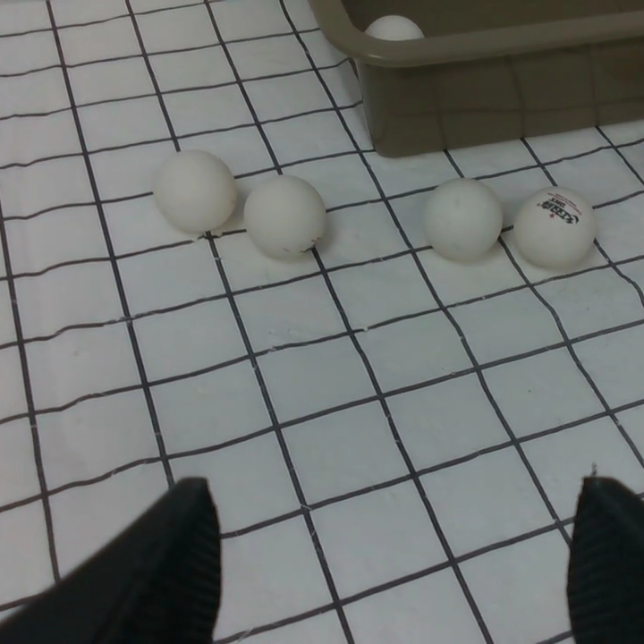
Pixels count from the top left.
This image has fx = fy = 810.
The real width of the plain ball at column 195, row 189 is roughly 0.041 meters.
